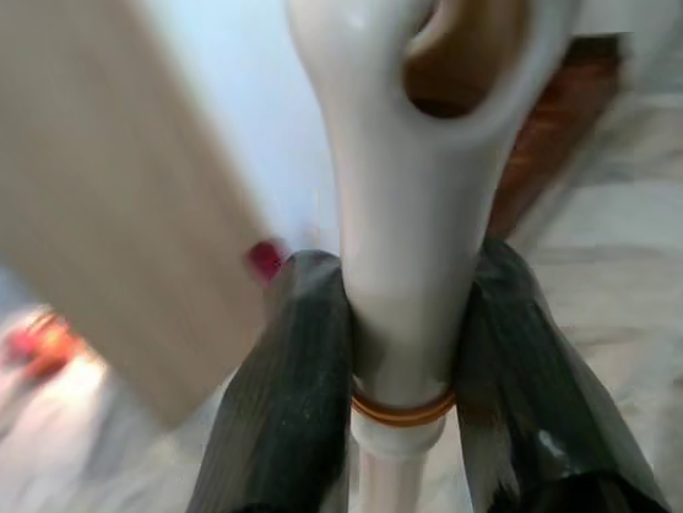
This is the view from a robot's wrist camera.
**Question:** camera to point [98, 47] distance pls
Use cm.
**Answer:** 90 cm

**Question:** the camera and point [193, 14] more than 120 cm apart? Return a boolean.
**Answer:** false

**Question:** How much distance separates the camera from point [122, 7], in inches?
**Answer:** 35 in

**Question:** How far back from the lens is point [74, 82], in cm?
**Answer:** 89 cm

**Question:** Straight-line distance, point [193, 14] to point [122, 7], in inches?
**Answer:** 7 in

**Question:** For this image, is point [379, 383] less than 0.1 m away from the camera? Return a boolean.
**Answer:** true

